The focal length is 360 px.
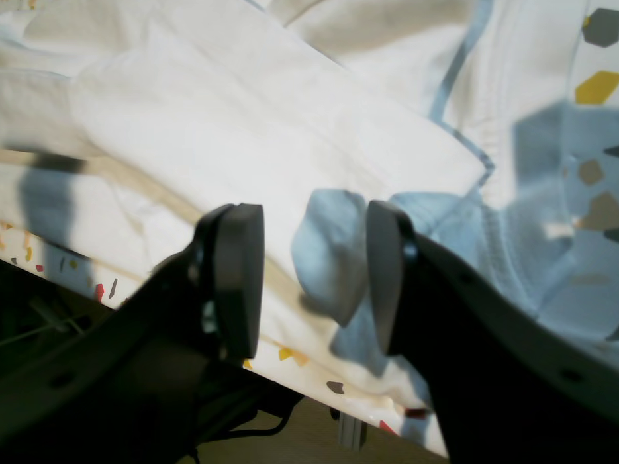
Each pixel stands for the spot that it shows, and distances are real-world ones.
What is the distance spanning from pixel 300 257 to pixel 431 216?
70mm

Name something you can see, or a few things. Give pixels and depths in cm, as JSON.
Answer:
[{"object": "T-shirt", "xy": [230, 115], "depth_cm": 21.1}]

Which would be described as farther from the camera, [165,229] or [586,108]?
[165,229]

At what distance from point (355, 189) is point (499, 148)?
72 millimetres

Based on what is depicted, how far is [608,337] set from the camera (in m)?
0.16

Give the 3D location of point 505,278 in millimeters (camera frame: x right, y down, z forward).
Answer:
(93, 22, 170)

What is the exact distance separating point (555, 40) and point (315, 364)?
0.651ft

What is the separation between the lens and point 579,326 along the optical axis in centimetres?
16.1

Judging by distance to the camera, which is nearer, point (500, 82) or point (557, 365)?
point (557, 365)

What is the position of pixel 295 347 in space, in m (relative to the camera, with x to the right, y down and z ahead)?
(-0.008, 0.065, 0.203)

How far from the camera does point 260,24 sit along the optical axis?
0.21 m

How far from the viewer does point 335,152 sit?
0.645 feet

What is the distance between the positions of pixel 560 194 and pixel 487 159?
1.39 inches

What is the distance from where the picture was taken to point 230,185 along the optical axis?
0.20m

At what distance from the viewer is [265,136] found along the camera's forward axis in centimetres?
20.6

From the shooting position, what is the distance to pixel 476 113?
0.18 m

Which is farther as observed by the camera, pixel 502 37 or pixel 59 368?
pixel 502 37

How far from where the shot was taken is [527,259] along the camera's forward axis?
0.17 meters
